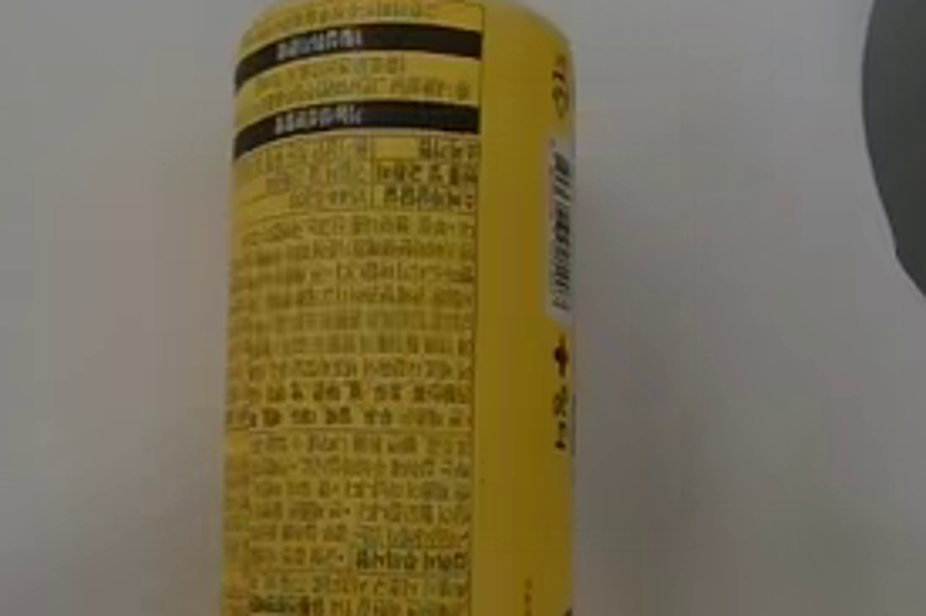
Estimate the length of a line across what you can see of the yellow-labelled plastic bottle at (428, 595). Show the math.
Actual size ≈ 5.9 cm
Edges: (224, 593), (571, 597)
Size in pixels = √((571 − 224)² + (597 − 593)²) = 347 px
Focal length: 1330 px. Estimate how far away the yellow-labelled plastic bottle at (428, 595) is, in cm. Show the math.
Distance = focal length × actual size ÷ size in pixels = 1330 × 5.9 ÷ 347 = 22.6 cm
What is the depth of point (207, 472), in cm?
26.9
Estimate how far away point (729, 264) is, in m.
0.30
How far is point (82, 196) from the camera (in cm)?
27.0
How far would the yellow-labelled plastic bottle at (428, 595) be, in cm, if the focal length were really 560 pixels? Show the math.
Distance = focal length × actual size ÷ size in pixels = 560 × 5.9 ÷ 347 = 9.5 cm
